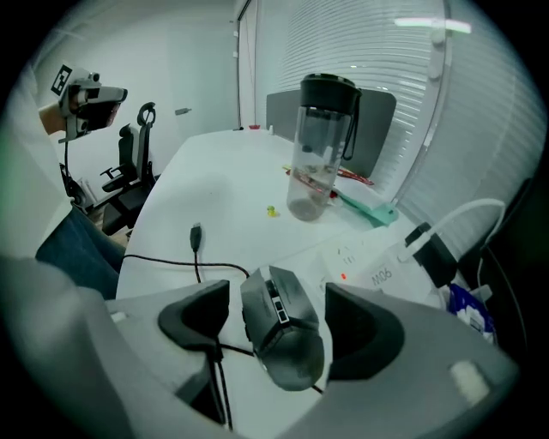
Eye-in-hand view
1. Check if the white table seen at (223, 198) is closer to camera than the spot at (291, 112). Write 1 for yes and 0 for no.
1
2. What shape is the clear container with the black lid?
A tall cylinder
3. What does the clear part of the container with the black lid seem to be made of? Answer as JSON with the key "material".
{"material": "clear plastic or glass"}
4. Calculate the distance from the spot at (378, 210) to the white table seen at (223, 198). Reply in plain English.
The straight-line distance between the spot at (378, 210) and the white table seen at (223, 198) is 12.5 in.
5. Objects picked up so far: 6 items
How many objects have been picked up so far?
6 items
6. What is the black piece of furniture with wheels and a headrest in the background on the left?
An office chair
